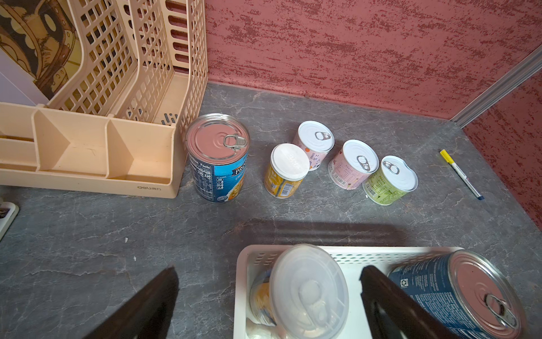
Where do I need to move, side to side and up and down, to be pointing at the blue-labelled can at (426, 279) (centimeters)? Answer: Go 20.0cm right and 13.9cm down.
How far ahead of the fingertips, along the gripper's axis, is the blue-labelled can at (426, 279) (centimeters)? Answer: Approx. 9.3cm.
